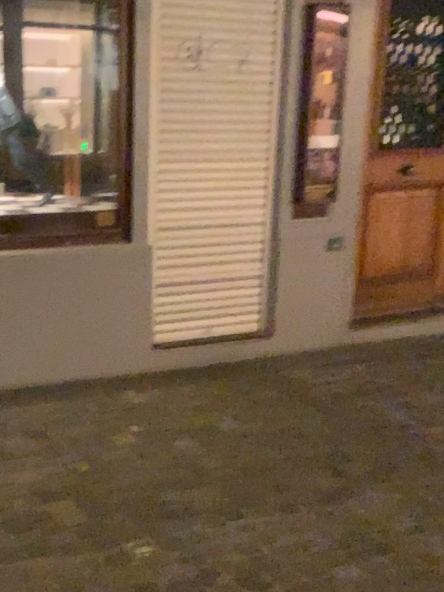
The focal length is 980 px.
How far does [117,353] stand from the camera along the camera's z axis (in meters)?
4.84

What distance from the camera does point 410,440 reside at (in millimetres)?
4263

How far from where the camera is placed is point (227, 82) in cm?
506

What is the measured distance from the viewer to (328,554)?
3.17 m

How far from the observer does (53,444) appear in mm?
3893

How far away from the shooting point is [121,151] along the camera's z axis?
4763 millimetres

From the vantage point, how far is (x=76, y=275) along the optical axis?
15.3ft

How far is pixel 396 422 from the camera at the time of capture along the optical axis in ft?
14.7

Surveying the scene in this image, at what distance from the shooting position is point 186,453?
3915 mm
